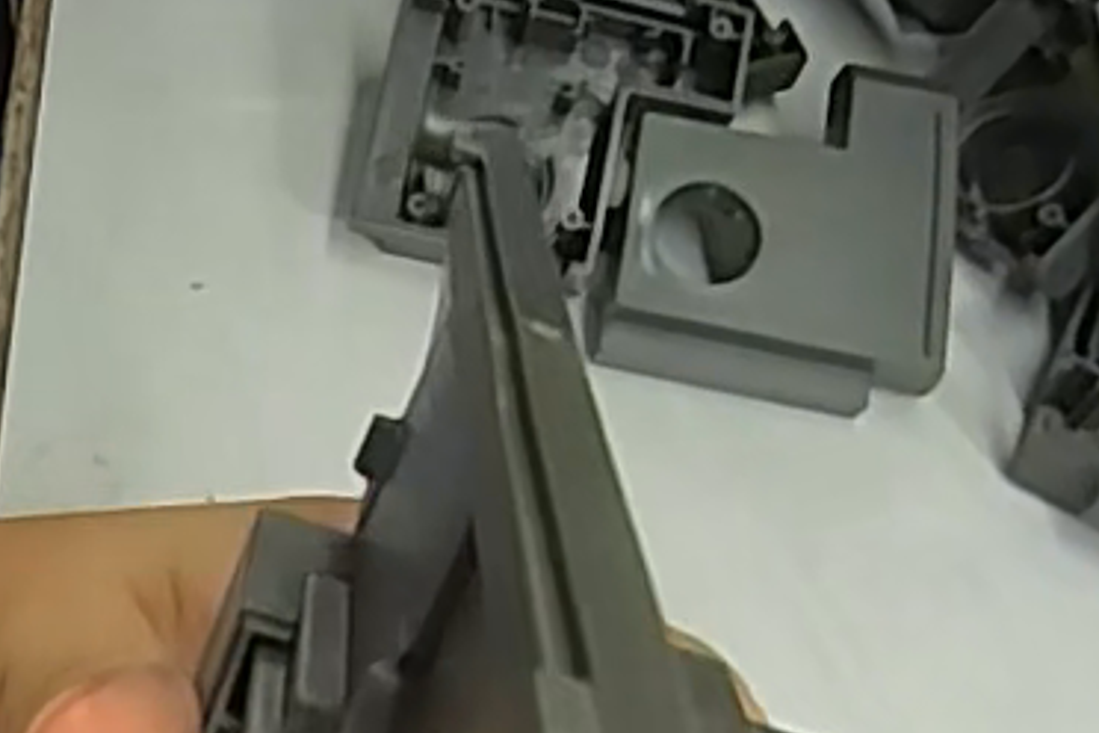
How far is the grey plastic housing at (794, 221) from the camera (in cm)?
38.2
